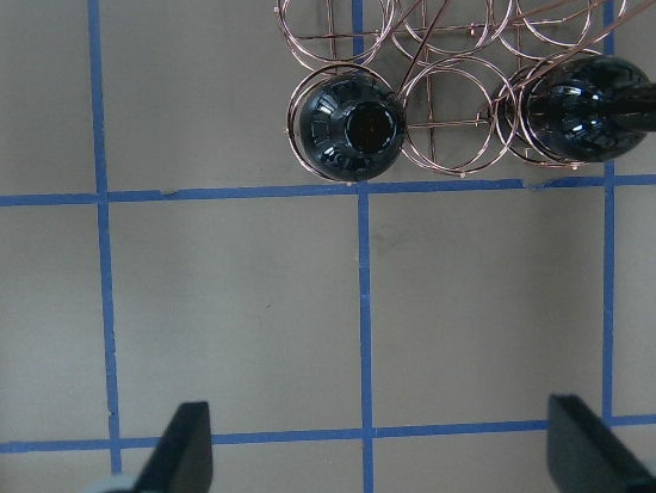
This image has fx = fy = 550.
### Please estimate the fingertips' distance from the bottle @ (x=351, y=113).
14.7 cm

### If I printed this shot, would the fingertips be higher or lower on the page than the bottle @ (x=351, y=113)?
lower

